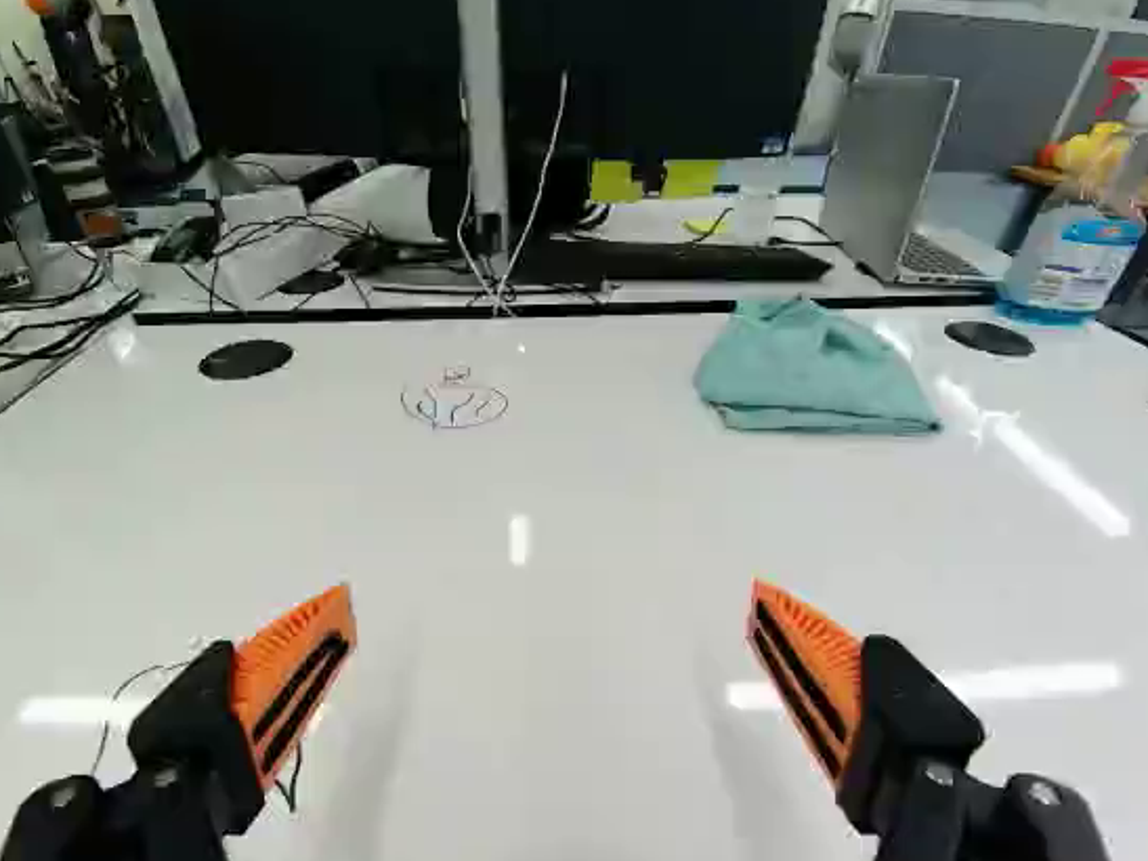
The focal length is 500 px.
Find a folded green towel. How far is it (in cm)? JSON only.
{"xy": [817, 370], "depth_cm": 44.1}
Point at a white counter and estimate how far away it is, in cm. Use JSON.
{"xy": [506, 511], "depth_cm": 33.7}
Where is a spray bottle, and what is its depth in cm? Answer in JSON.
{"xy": [1081, 225], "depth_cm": 53.5}
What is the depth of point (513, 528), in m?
0.324
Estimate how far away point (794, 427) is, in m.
0.429
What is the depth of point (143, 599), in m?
0.270
